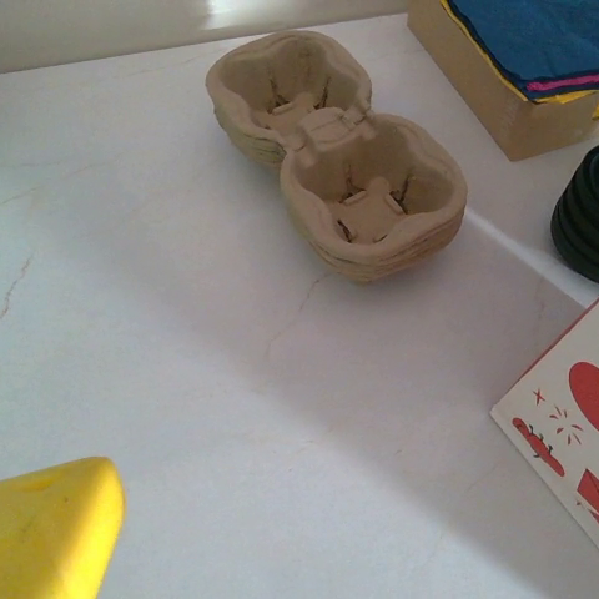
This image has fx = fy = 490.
how far do the fingers have to go forward to get to the brown pulp cup carrier @ (x=374, y=192)
Roughly is fine. Tell me briefly.
Answer: About 11 inches.
